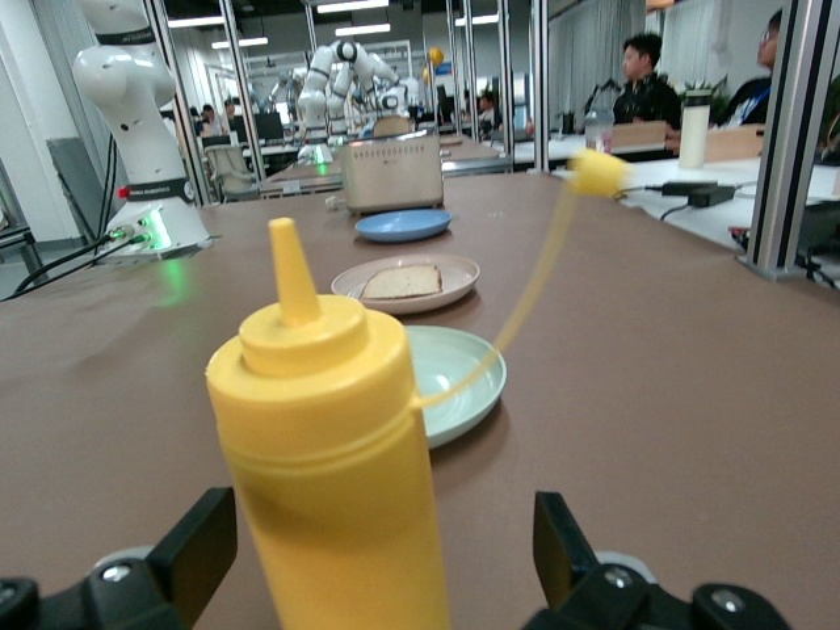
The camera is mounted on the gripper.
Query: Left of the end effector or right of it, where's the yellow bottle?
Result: Confirmed: left.
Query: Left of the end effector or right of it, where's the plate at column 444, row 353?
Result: Confirmed: right.
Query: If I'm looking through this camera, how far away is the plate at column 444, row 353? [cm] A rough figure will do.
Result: Close to 48cm.
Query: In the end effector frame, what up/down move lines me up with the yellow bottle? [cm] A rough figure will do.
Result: Shift 4cm up to line up.
